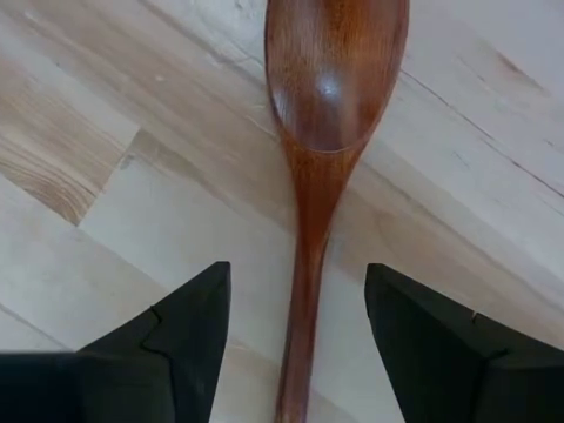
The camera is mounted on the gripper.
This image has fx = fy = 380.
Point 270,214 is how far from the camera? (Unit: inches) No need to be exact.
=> ~5 inches
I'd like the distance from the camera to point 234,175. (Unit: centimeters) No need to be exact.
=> ~13 centimeters
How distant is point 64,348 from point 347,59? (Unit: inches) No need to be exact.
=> ~6 inches
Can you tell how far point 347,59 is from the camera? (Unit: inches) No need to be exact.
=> ~5 inches
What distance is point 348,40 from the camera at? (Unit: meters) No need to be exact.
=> ~0.11 meters
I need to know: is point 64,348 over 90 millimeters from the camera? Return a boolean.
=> true
